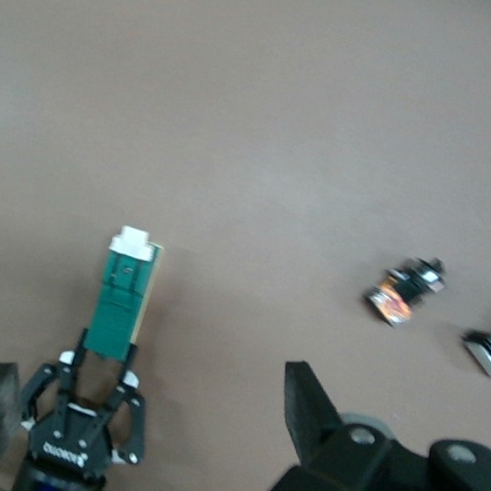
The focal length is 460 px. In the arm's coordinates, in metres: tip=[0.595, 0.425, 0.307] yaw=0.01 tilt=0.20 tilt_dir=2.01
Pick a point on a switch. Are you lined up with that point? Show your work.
Switch: at (121, 296)
Going straight down, the gripper lands at: (194, 287)
Offset right in the image ≈ -0.070 m
Offset up in the image ≈ -0.005 m
Image right, in the arm's axes = (cos(yaw), sin(yaw)) = (cos(0.01), sin(0.01)) = (1.000, 0.010)
Image up, in the arm's axes = (-sin(yaw), cos(yaw)) = (-0.010, 1.000)
Move = offset right × image right + offset up × image up = -0.070 × (1.000, 0.010) + (-0.005) × (-0.010, 1.000) = (-0.070, -0.006) m
New position = tip + move = (0.595, 0.425) + (-0.070, -0.006) = (0.525, 0.419) m
Distance to move = √((-0.070)² + (-0.006)²) = 0.070 m
Lined up (within 0.02 m)? 0.070 ≥ 0.02, so no
